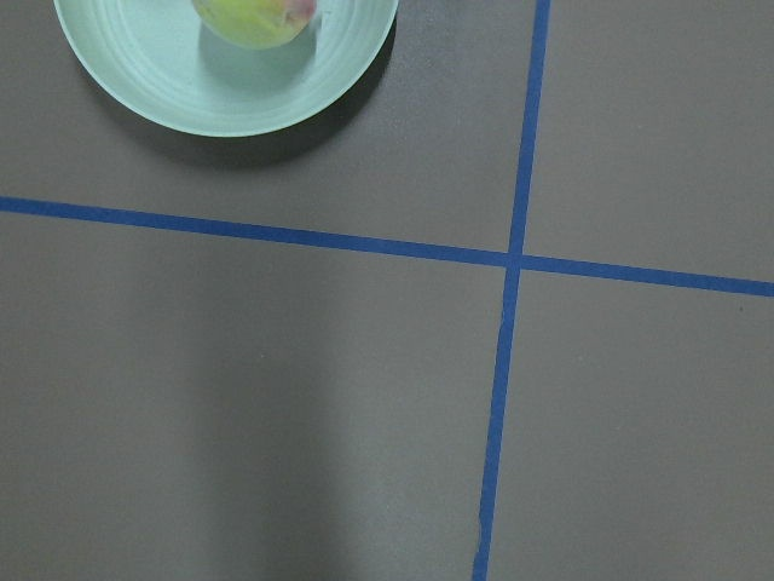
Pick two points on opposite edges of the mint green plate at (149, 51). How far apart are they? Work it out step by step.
Physical size ≈ 18.0 cm
Edge pixels: (86, 68), (367, 68)
Size in pixels = 367 - 86 = 281 px
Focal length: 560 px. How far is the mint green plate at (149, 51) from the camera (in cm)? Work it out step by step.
Distance from the camera = focal length * physical size / size in pixels = 560 * 18.0 / 281 = 35.9 cm
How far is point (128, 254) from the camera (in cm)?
38.9
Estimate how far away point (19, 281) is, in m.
0.39
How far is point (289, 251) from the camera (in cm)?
39.2
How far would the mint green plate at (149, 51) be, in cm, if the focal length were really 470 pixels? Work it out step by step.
Distance from the camera = focal length * physical size / size in pixels = 470 * 18.0 / 281 = 30.1 cm
